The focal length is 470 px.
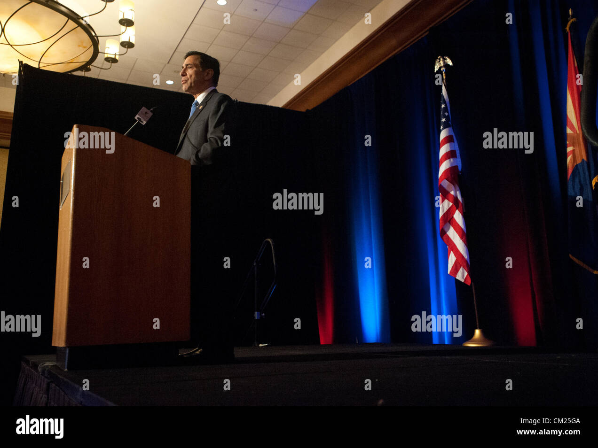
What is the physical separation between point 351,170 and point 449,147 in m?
1.78

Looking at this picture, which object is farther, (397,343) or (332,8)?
(332,8)

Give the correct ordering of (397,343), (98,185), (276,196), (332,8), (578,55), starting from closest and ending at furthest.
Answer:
(98,185), (578,55), (397,343), (332,8), (276,196)

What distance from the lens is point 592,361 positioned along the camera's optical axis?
1.73 meters

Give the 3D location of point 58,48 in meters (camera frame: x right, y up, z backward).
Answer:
(-1.79, 1.31, -3.46)

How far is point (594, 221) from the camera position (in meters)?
2.64

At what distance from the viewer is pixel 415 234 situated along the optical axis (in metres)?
4.31

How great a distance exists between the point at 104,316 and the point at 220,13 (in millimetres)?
4100

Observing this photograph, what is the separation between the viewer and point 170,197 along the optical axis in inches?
66.4

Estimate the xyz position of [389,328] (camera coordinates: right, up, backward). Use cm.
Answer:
(88, -100, -449)

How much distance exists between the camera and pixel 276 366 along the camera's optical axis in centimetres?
165

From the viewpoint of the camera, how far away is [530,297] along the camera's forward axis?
327cm

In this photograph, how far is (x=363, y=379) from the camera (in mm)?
1174

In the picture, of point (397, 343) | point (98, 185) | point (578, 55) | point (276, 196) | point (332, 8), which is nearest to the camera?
point (98, 185)

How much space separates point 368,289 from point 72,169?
386 centimetres

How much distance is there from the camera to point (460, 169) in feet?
11.8

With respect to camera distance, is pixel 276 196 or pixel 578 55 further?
pixel 276 196

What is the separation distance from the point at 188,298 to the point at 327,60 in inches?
176

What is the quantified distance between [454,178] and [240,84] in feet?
12.1

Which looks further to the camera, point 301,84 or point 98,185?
point 301,84

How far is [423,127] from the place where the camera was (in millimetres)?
4385

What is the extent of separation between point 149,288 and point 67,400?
0.55m

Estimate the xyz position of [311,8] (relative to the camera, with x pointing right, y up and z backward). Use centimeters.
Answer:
(13, 218, -471)
